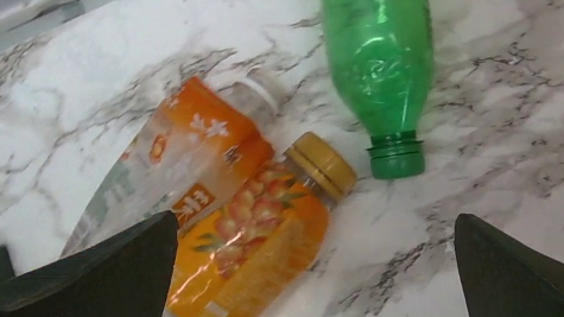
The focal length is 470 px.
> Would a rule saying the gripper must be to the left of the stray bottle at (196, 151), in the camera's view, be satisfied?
no
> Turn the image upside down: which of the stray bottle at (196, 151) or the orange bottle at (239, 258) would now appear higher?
the orange bottle
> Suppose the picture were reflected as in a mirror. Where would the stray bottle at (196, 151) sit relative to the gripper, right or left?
right
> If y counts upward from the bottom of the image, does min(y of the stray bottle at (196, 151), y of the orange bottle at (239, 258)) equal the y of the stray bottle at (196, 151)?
no
